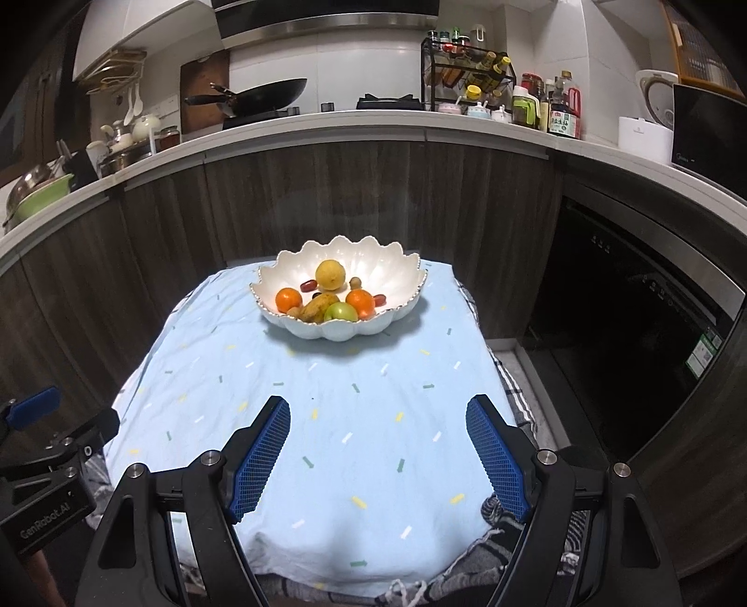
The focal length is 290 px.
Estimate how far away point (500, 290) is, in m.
0.870
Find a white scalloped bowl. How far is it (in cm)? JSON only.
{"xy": [385, 271], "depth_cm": 53.3}
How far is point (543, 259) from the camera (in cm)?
76.8
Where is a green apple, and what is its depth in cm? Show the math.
Location: (341, 310)
Opposite edges: (326, 311), (356, 312)
Size in the image = sqrt((356 - 326)^2 + (312 - 311)^2) = 30 px
Real size ≈ 4.3 cm
Depth = focal length * real size / size in the image = 290 * 4.3 / 30 = 41.6 cm
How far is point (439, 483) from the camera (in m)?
0.242
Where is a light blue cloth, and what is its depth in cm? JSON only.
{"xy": [395, 487], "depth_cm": 24.1}
